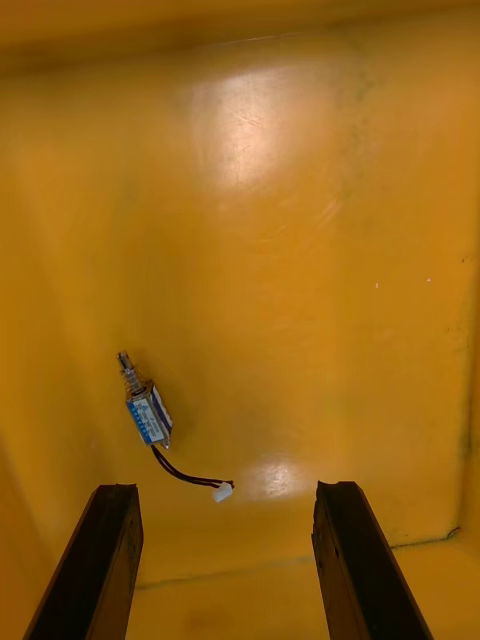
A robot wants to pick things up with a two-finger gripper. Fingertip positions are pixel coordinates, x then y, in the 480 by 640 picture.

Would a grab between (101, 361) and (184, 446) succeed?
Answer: No

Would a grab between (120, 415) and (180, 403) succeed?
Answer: Yes

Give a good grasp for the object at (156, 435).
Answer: [[113, 409], [178, 389]]

